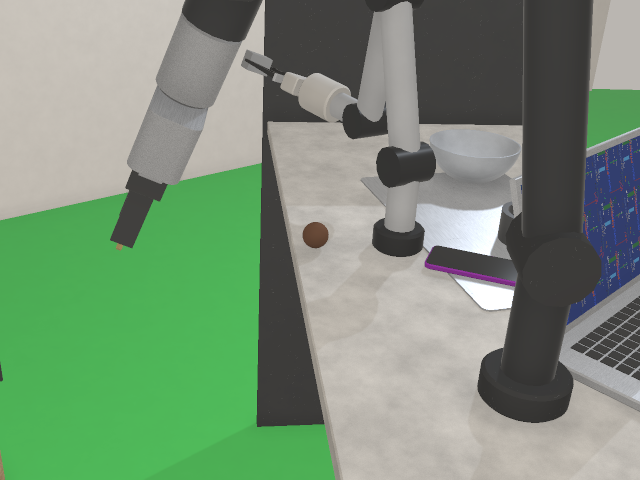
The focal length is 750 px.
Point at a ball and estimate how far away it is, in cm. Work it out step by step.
Pixel: (315, 235)
Endpoints: (302, 235), (328, 235)
Apparent size = 328 - 302 = 26 px
True size ≈ 3.9 cm
Depth = focal length · true size / apparent size = 750 · 3.9 / 26 = 112.5 cm
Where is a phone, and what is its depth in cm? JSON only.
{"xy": [472, 265], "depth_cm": 109.1}
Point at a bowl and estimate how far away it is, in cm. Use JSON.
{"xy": [475, 148], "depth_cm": 150.4}
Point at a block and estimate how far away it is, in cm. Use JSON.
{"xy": [257, 60], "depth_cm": 142.8}
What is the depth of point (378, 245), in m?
1.13
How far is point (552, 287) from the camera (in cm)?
72.6
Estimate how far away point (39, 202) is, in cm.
332.1
